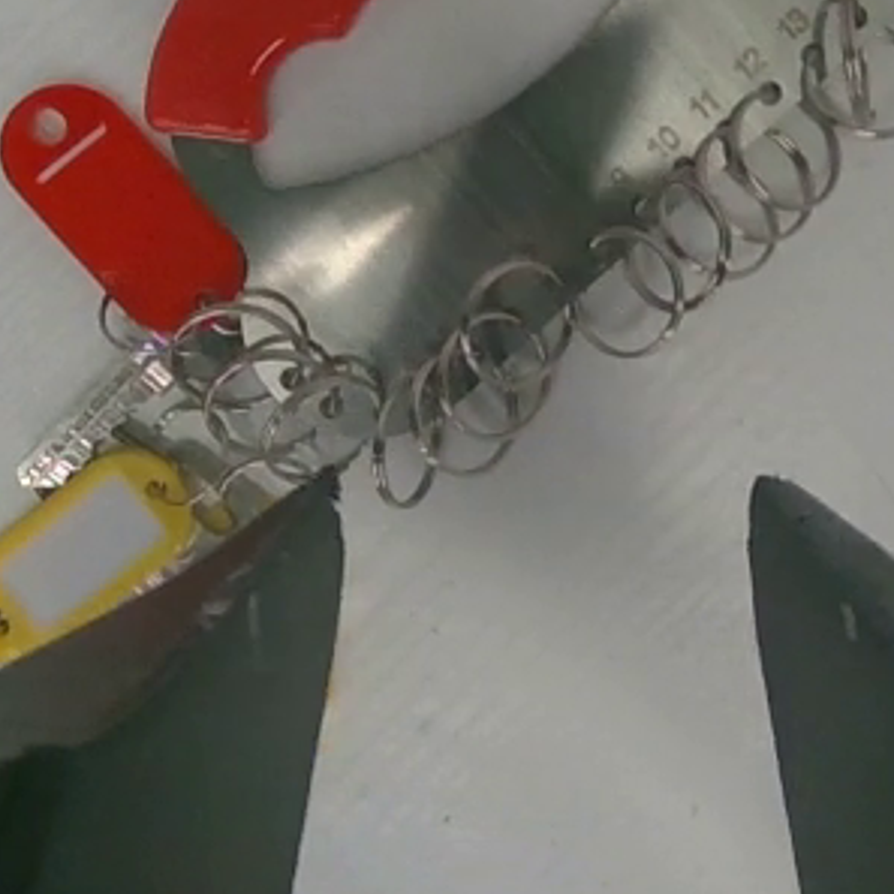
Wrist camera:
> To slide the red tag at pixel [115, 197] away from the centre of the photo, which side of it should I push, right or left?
right
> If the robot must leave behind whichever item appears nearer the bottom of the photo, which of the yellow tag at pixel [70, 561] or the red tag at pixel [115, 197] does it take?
the red tag
